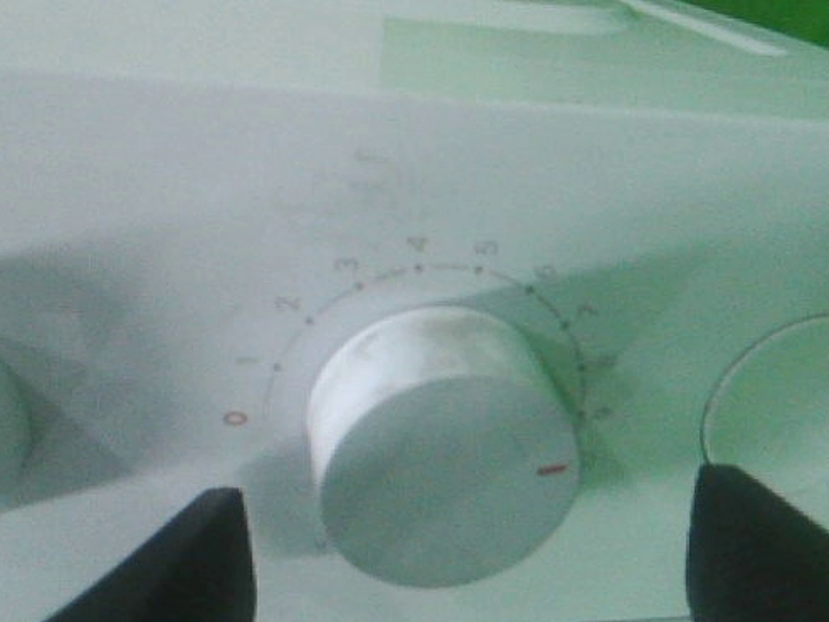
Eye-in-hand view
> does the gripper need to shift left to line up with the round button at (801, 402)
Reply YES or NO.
NO.
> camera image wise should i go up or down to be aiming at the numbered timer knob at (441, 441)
up
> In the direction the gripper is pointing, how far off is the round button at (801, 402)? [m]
0.019
